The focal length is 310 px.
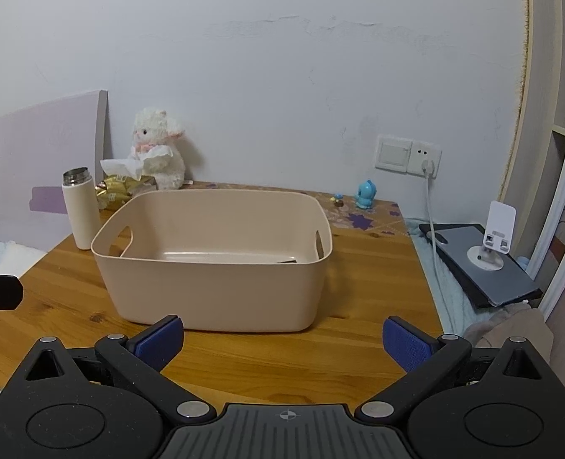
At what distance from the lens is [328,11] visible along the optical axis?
0.61 meters

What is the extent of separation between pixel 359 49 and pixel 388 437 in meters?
0.78

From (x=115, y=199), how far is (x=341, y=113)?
58.3 cm

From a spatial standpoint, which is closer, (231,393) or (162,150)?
(231,393)

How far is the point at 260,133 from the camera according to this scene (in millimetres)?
785

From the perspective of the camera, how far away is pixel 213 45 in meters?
0.69

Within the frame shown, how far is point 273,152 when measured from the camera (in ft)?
2.64

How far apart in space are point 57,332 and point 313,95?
722mm

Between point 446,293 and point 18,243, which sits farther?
point 18,243

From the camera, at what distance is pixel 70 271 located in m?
0.47

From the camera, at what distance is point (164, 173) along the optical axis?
2.454 feet

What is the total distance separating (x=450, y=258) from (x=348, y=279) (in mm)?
306

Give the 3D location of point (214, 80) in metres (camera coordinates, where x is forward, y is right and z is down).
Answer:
(0.733, -0.176, -0.386)

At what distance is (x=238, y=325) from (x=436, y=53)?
0.74m

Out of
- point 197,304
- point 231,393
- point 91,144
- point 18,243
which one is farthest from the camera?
point 18,243

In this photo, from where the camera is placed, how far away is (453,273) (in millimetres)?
616

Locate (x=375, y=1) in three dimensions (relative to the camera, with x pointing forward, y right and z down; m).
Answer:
(0.580, 0.219, -0.553)

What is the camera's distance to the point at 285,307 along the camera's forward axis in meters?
0.35

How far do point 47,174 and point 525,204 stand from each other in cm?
150.5

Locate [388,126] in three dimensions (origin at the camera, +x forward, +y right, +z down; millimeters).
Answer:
(723, 264, -260)

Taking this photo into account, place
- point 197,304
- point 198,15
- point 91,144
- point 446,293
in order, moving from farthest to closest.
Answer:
point 91,144 > point 198,15 > point 446,293 > point 197,304

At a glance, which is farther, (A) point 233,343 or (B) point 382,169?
(B) point 382,169

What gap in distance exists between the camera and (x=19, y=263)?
2.765ft
